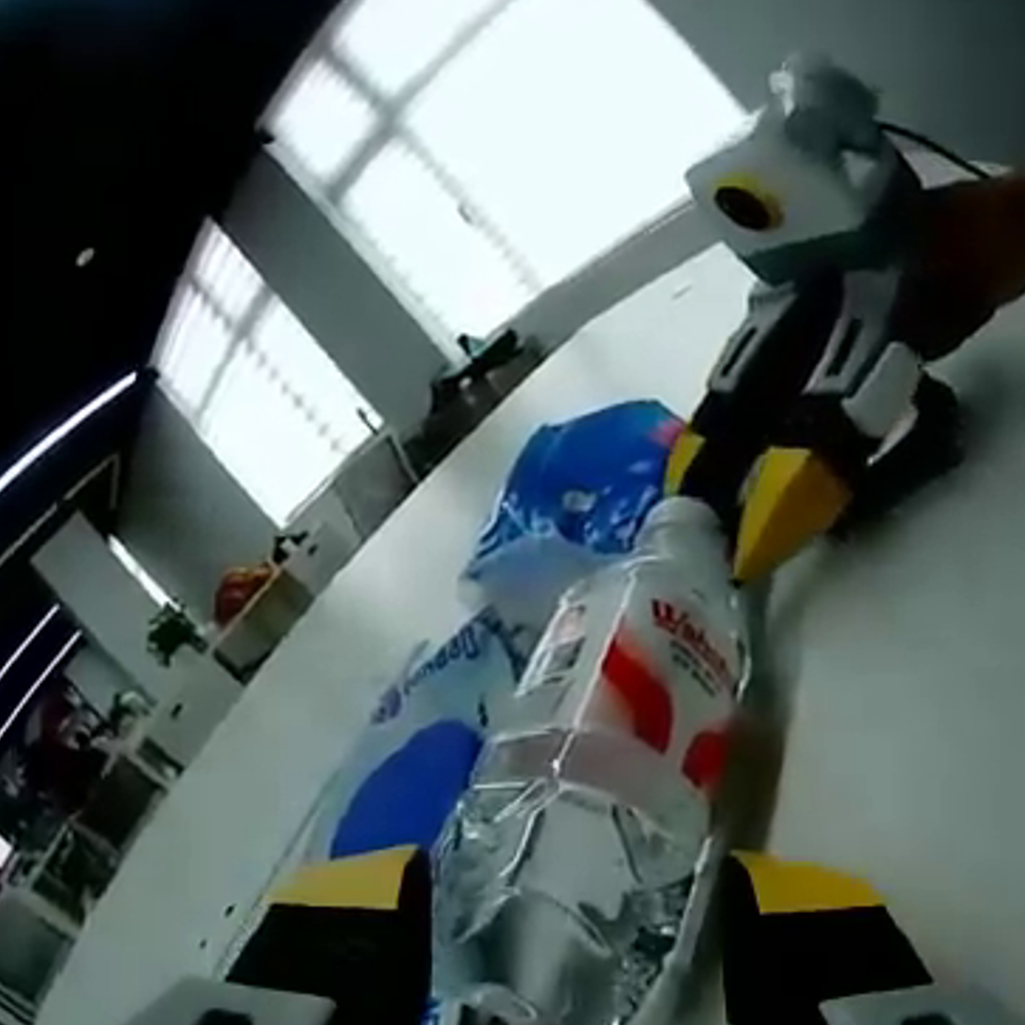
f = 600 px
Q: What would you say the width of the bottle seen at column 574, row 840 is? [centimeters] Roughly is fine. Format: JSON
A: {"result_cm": 5}
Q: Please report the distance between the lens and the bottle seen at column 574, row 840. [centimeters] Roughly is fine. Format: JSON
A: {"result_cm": 11}
